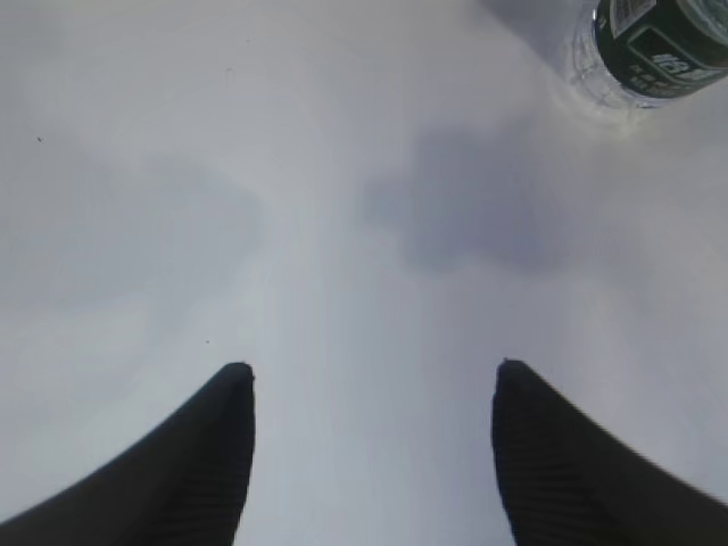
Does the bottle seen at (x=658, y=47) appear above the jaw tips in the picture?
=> yes
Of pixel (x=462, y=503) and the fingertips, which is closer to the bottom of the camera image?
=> pixel (x=462, y=503)
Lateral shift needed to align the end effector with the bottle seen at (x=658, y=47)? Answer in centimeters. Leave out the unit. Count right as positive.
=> +10.3
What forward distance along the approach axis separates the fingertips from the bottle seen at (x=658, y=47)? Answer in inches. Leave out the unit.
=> 4.6
